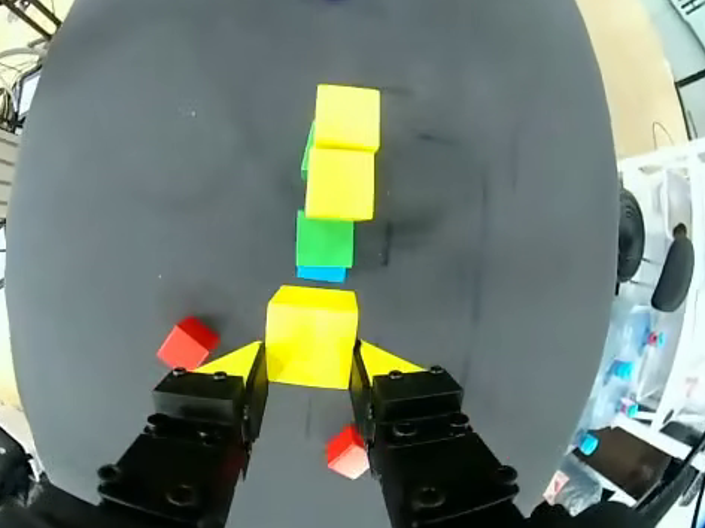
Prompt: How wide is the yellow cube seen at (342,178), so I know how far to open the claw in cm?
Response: 2.9

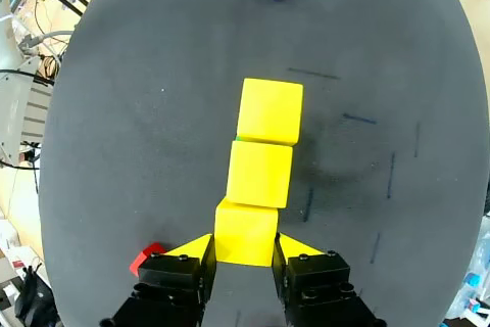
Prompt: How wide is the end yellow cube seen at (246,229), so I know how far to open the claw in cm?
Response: 3.0

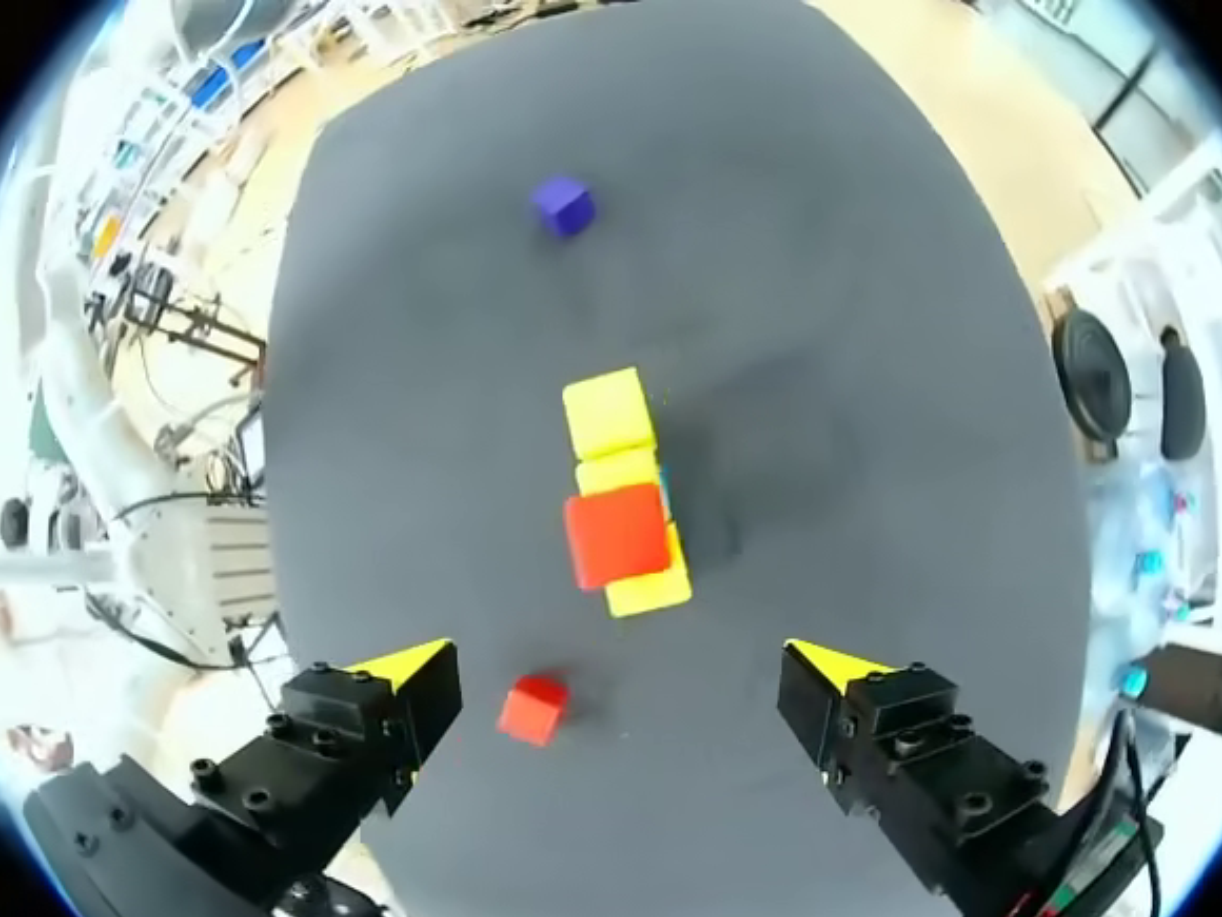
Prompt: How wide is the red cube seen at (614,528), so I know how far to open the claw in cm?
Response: 3.2

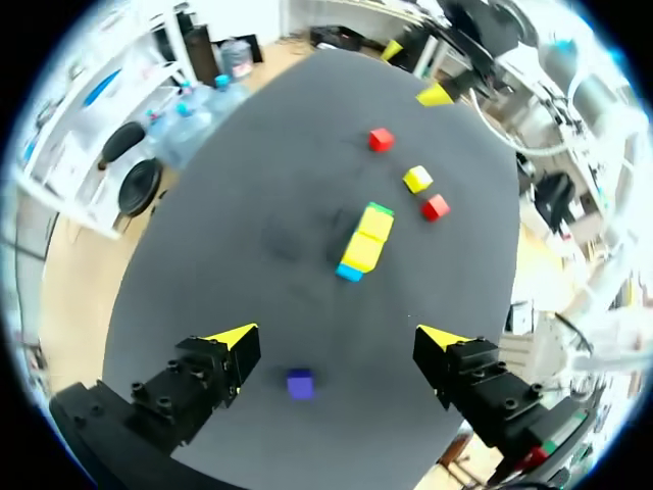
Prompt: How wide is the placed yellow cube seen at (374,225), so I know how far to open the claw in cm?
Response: 3.4

